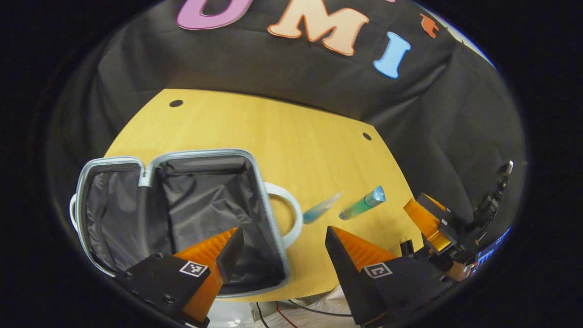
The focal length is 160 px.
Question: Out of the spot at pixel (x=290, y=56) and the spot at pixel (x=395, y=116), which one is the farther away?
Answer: The spot at pixel (x=395, y=116)

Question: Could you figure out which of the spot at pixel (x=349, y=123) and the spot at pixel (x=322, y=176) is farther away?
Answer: The spot at pixel (x=349, y=123)

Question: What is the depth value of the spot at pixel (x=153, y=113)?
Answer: 0.397 m

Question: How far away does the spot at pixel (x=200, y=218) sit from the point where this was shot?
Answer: 0.271 m

